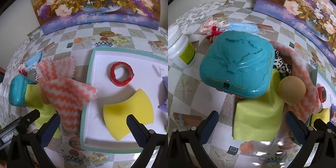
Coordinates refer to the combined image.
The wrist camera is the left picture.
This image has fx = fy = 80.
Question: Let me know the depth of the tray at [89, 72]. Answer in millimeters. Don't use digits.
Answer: One hundred sixty-seven millimetres

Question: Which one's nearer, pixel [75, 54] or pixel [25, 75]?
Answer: Pixel [75, 54]

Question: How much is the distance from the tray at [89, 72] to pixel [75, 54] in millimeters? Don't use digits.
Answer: Ninety-seven millimetres

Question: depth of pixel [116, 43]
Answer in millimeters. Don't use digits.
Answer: Two hundred eight millimetres

